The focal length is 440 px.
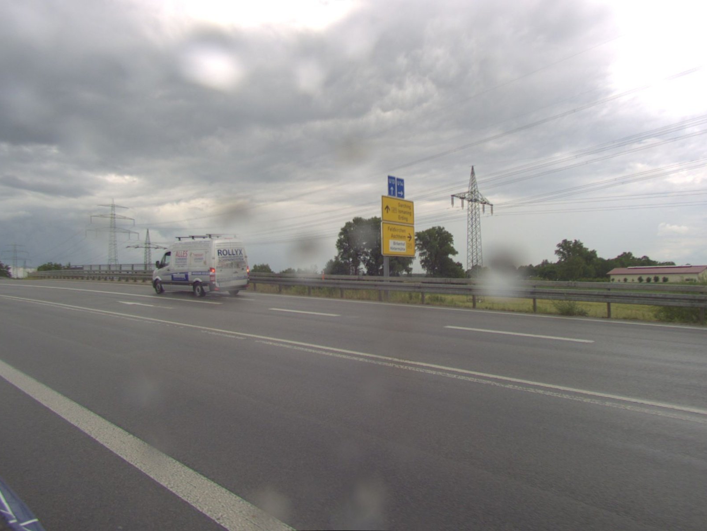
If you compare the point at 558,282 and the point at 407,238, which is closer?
the point at 558,282

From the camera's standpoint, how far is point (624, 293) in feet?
38.7

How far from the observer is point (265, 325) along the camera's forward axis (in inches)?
430

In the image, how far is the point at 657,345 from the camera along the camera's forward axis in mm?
7832

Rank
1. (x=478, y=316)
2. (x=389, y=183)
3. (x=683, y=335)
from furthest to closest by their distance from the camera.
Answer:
(x=389, y=183), (x=478, y=316), (x=683, y=335)

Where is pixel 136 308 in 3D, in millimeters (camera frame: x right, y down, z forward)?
(-7752, 1494, 15578)

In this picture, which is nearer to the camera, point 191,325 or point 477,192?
point 191,325

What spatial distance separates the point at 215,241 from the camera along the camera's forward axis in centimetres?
1825

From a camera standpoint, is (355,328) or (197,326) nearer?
(355,328)

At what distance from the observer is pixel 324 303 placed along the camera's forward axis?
1638cm

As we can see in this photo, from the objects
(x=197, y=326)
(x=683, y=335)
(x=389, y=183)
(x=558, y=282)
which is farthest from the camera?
(x=389, y=183)

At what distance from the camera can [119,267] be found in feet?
116

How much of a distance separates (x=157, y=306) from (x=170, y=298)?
12.6 ft

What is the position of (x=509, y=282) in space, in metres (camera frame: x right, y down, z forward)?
(4.92, 0.53, 14.07)

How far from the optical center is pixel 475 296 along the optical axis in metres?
14.9

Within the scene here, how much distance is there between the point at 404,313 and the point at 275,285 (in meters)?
9.53

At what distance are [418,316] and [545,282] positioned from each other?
4.18 m

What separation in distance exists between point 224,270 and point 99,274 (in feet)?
88.1

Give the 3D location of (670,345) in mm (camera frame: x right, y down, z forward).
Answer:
(5436, 1328, 7718)

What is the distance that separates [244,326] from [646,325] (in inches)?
373

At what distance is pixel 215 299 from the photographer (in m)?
17.8

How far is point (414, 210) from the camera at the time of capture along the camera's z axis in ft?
66.6

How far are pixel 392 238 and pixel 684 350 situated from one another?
41.2ft
